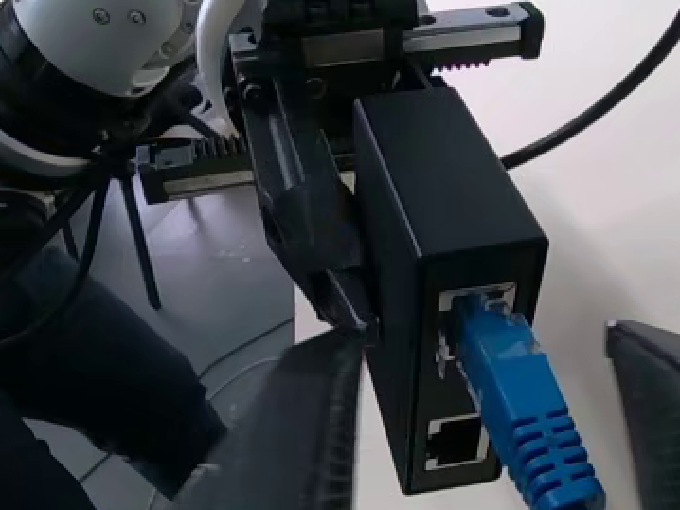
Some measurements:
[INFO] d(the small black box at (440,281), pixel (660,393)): 38 millimeters
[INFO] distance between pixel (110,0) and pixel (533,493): 211 millimeters
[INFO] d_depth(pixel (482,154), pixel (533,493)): 37 millimeters
